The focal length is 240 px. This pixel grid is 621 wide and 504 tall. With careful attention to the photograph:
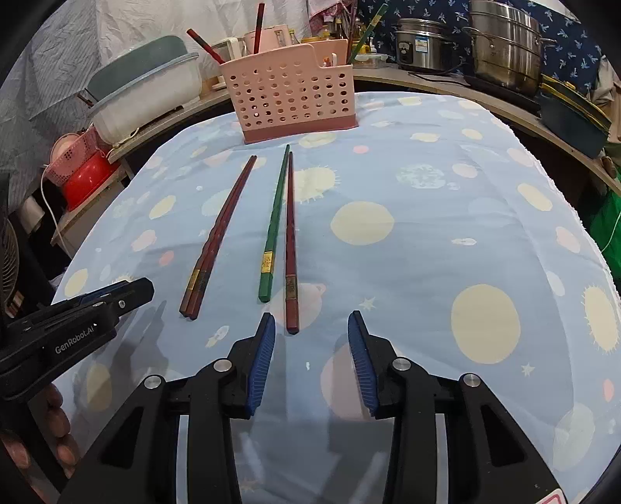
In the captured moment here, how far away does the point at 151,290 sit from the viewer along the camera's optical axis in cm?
15.2

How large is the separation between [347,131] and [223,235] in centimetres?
23.3

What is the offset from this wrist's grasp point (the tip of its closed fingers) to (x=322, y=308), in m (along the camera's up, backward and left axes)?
(0.006, -0.020, -0.005)

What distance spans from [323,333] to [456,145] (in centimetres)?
28.8

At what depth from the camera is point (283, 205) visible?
0.732 ft

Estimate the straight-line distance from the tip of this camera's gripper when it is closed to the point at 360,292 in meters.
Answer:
0.041

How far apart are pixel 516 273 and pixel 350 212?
0.478ft

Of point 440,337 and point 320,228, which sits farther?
point 320,228

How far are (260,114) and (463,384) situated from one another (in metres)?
0.386

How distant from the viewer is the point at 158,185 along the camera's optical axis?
1.076 ft

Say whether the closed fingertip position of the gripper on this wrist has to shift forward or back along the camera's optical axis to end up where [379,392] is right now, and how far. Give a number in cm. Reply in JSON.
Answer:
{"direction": "back", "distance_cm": 6.2}

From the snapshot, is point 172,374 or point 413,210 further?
point 413,210

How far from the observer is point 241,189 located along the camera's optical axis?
0.841 feet

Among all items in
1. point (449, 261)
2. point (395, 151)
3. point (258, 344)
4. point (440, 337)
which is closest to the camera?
point (258, 344)

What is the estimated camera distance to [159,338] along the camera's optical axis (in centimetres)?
15.0

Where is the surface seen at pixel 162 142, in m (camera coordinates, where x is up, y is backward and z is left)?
(0.352, -0.552, 0.448)

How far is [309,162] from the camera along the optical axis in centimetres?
27.0

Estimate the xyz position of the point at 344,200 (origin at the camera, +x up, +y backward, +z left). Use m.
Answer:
(0.055, -0.213, -0.029)

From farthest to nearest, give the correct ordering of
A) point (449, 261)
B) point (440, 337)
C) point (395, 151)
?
point (395, 151), point (449, 261), point (440, 337)

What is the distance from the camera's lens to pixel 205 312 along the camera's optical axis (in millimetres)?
160

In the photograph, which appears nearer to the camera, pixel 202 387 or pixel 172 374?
pixel 202 387

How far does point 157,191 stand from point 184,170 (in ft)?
0.187

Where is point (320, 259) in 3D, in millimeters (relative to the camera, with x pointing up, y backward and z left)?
(1, -175, -6)

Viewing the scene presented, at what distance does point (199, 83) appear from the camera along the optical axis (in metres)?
0.579

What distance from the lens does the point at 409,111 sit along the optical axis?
1.089 feet

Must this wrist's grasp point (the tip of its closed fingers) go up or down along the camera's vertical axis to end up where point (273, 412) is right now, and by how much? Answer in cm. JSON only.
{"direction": "down", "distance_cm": 4.4}

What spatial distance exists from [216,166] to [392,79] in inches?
24.17
